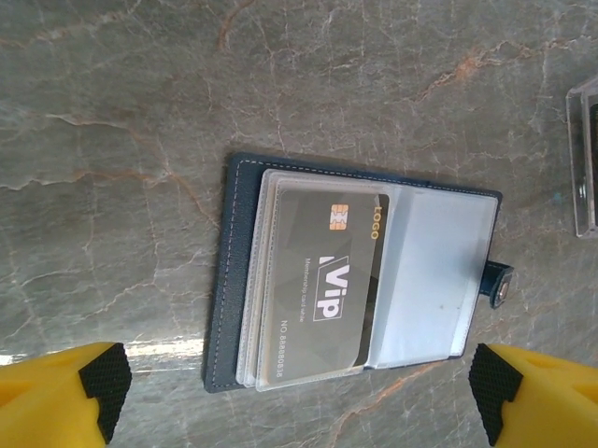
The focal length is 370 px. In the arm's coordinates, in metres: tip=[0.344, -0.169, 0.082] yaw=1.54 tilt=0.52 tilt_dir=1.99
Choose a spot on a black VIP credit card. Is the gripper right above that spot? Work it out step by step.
Black VIP credit card: at (329, 233)
Going straight down, the gripper lands at: (227, 279)
Error right in the picture ≈ 0.044 m
Error up in the picture ≈ 0.015 m
Picture right, in the arm's axes = (cos(yaw), sin(yaw)) = (cos(1.54), sin(1.54)) = (0.031, 1.000)
Picture up, in the arm's axes = (-sin(yaw), cos(yaw)) = (-1.000, 0.031)
Move = error right * picture right + error up * picture up = 0.044 * (0.031, 1.000) + 0.015 * (-1.000, 0.031) = (-0.014, 0.044) m
Target = tip + move = (0.344, -0.169) + (-0.014, 0.044) = (0.330, -0.125) m
Length of the move = sqrt((-0.014)^2 + 0.044^2) = 0.046 m
Lined up (within 0.02 m)? 0.046 >= 0.02, so no
